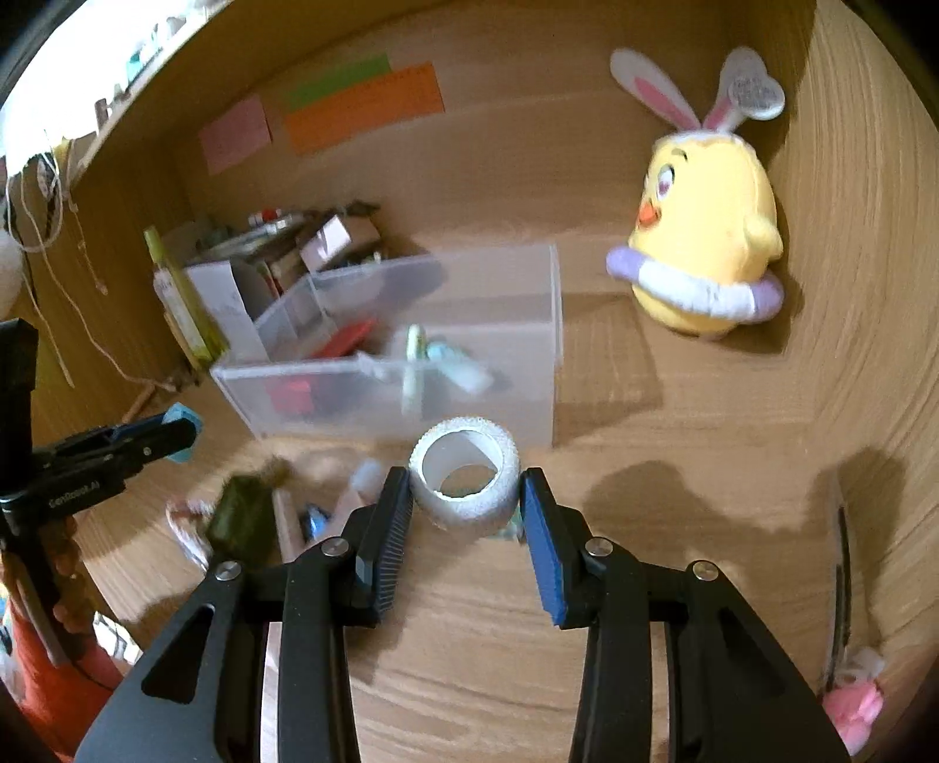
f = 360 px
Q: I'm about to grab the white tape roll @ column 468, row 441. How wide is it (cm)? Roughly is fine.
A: 4
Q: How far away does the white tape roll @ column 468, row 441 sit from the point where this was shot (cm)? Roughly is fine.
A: 13
